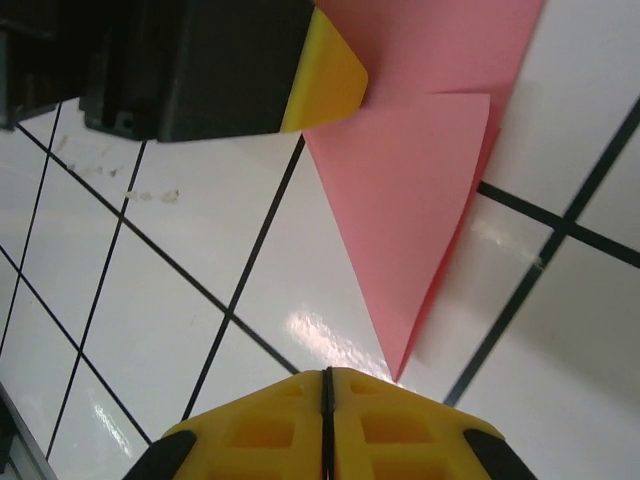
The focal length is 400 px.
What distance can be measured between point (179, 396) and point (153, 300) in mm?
54

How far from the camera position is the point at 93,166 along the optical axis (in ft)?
0.812

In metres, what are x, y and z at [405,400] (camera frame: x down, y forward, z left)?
(0.029, 0.072, -0.016)

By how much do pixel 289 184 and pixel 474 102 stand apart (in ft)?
0.255

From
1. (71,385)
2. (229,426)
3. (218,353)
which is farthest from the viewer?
(71,385)

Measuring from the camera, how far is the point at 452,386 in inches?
5.28

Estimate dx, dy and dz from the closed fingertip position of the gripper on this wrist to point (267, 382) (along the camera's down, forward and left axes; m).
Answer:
(0.027, 0.083, 0.025)

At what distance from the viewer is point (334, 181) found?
15.7cm

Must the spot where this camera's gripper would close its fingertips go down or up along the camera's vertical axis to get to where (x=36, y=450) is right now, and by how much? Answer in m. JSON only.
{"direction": "down", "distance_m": 0.120}

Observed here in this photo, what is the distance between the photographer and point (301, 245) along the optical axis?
6.52 inches

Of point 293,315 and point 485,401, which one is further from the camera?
point 293,315

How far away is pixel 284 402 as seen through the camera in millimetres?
73

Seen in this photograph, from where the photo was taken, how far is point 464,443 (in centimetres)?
5.9

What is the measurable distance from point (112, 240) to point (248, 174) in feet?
0.373

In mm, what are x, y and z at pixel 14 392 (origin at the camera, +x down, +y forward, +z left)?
(118, 312, 243)

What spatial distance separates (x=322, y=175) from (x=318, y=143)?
1.3 centimetres

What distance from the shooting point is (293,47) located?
0.109 m

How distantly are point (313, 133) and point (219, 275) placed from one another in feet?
0.267

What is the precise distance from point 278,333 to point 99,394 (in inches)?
6.08

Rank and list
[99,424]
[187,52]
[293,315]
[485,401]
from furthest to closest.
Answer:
[99,424]
[293,315]
[485,401]
[187,52]

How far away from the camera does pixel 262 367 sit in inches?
6.99

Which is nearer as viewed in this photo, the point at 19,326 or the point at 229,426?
the point at 229,426

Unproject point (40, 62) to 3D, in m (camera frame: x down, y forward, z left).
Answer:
(-0.043, 0.092, 0.066)

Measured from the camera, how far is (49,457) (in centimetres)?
28.5

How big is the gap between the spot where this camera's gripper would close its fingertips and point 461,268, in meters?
0.065

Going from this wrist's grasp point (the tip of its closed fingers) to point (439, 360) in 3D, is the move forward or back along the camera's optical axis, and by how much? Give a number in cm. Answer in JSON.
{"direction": "forward", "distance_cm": 4.3}

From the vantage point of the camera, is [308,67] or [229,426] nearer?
[229,426]
